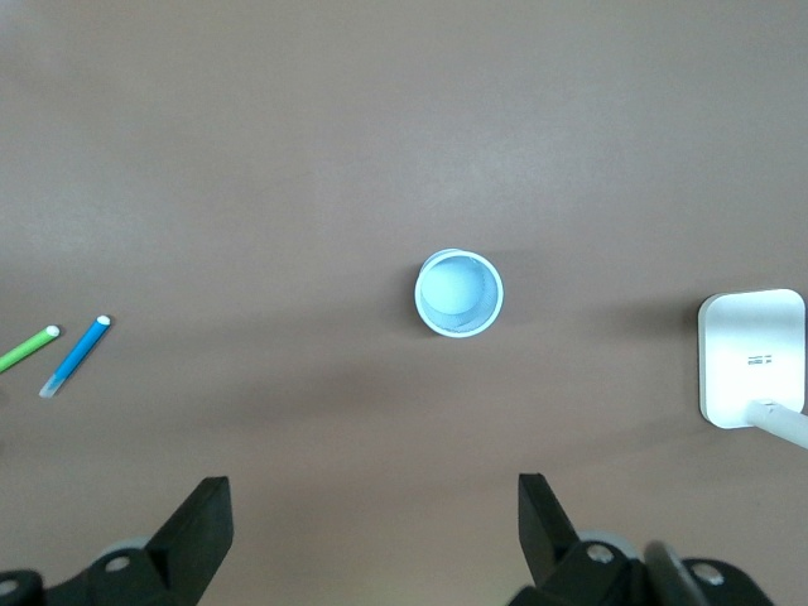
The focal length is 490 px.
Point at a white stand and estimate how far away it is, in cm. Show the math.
Position in the image: (750, 331)
Edge pixels: (751, 294), (754, 425)
Apparent span = sqrt((754 - 751)^2 + (425 - 294)^2) = 131 px
Actual span ≈ 15.7 cm
Distance = focal length * actual span / apparent span = 490 * 15.7 / 131 = 58.7 cm
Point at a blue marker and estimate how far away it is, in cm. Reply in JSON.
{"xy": [102, 322], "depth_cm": 59.6}
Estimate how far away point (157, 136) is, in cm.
57.7
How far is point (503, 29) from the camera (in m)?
0.554
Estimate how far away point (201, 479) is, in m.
0.637
